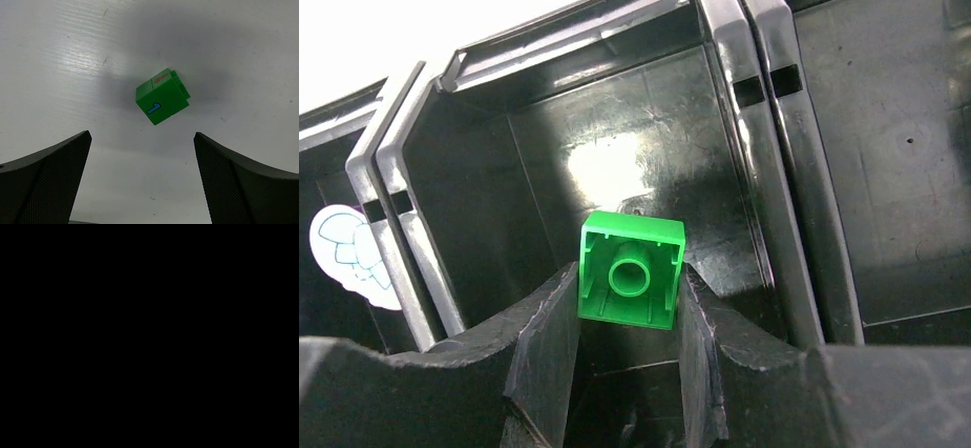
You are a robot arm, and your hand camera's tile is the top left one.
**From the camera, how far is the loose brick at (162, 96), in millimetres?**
159 millimetres

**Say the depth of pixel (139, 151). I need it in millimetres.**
228 millimetres

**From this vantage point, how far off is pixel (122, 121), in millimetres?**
206 millimetres

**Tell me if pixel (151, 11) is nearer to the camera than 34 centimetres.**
yes

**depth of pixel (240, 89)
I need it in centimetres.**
19.2 centimetres

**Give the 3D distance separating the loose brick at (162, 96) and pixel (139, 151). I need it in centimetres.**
9.6 centimetres

